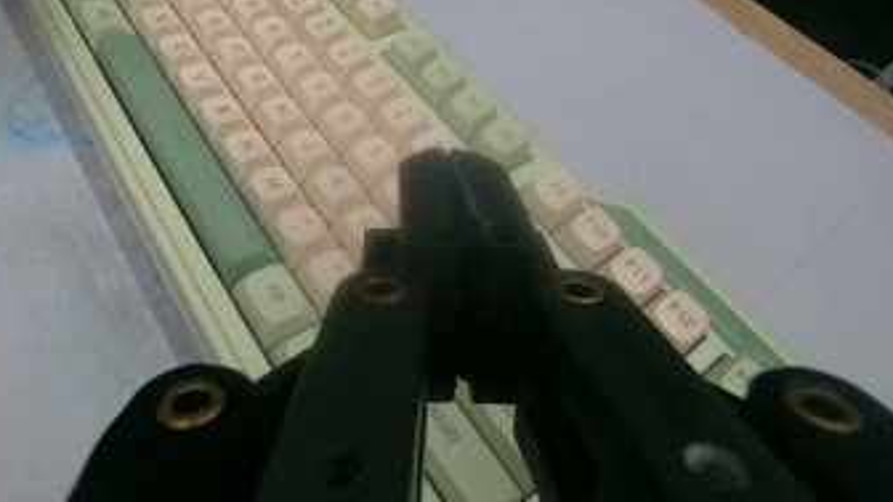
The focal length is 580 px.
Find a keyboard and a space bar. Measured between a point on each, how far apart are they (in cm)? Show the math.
Keyboard: at (261, 83), depth ≈ 21.8 cm
Space bar: at (224, 224), depth ≈ 18.1 cm
Difference in the image plane ≈ 5.1 cm
Depth difference = 21.8 - 18.1 = 3.7 cm
Straight-line distance = √(difference in the image plane² + depth difference²) = √(5.1² + 3.7²) = 6.3 cm
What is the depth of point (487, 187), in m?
0.098
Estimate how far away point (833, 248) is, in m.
0.272
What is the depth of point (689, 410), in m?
0.054
